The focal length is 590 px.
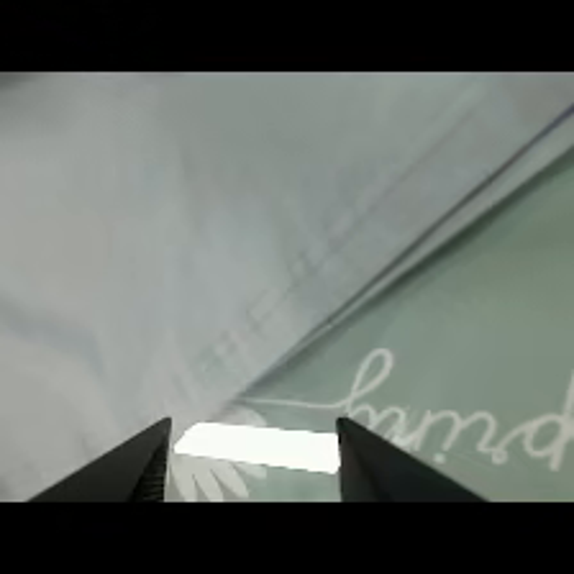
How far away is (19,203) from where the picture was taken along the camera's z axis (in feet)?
0.965

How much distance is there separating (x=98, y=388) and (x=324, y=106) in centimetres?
20.0

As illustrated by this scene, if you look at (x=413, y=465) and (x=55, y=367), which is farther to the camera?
(x=55, y=367)

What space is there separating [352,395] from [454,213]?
0.077m

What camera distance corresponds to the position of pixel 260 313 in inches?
8.91

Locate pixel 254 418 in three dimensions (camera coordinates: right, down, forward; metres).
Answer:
(0.003, 0.043, 0.251)

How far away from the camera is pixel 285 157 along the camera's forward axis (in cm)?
19.5

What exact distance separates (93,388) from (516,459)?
0.217 metres

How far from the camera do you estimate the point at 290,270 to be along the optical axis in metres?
0.210

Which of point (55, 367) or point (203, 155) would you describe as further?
point (55, 367)

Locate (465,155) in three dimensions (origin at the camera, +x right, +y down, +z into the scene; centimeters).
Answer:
(5.9, -4.5, 16.1)

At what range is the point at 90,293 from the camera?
28.9cm

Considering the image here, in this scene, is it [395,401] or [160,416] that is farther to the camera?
[160,416]

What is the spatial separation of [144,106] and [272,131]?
58 millimetres

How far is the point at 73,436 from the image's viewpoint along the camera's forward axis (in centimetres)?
35.5

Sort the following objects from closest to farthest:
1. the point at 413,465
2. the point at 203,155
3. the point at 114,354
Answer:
the point at 413,465, the point at 203,155, the point at 114,354

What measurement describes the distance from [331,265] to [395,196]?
33 mm

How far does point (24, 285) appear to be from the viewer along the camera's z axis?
321 mm

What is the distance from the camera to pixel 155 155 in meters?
0.229

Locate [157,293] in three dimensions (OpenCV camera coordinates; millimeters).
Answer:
(-40, -12, 260)

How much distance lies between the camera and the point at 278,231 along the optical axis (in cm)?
20.7

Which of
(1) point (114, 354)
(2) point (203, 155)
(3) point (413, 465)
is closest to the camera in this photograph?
(3) point (413, 465)

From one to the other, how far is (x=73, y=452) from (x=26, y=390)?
4.8 cm
